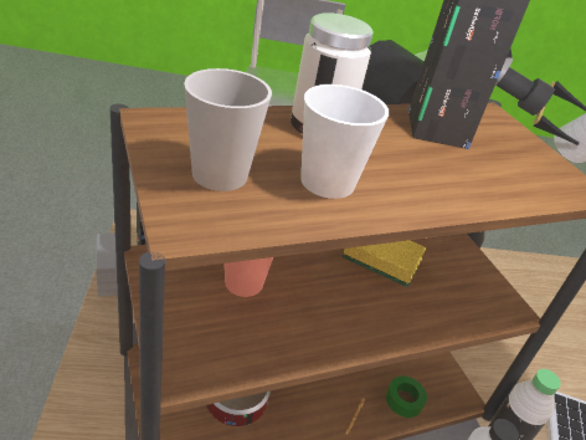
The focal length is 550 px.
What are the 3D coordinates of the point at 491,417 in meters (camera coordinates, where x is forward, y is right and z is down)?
(0.800, 0.288, 0.286)

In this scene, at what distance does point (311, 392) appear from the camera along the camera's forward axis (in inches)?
30.83

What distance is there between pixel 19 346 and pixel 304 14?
1876 mm

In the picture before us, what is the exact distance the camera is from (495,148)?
0.628 m

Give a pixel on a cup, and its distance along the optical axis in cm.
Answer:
(338, 141), 45.0 cm

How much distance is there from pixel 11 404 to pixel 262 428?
127.8 centimetres

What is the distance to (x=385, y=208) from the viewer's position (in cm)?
49.8

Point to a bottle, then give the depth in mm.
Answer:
[529, 407], 699 mm

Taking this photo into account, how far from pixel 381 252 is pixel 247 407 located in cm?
26.2

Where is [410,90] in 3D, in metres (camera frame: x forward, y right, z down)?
(0.727, 0.157, -0.174)

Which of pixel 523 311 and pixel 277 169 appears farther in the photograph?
pixel 523 311

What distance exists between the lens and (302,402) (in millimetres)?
768

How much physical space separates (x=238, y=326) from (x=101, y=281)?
0.340 m

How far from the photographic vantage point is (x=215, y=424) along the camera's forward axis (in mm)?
722

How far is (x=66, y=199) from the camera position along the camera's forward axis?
2.451 metres

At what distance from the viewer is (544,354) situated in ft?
3.049

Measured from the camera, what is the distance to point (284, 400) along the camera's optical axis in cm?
76.5
